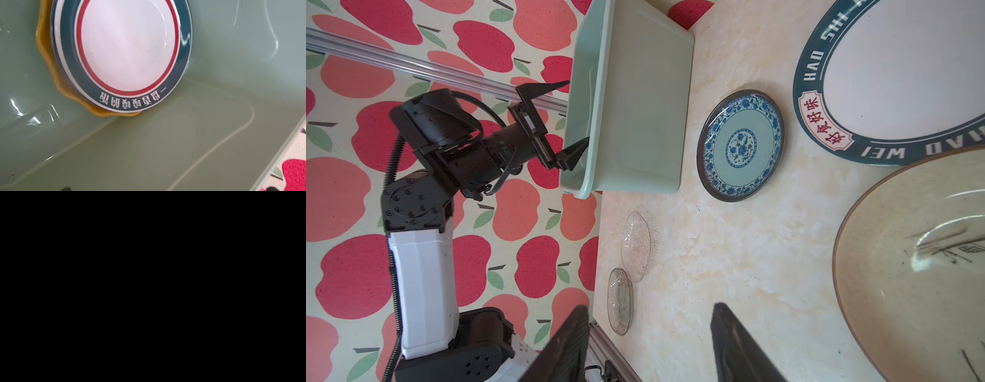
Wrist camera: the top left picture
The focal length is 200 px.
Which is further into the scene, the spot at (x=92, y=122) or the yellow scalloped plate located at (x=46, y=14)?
The spot at (x=92, y=122)
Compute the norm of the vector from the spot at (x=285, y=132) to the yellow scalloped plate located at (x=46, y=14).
26.3 centimeters
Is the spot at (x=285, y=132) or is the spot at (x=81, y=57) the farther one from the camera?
The spot at (x=81, y=57)
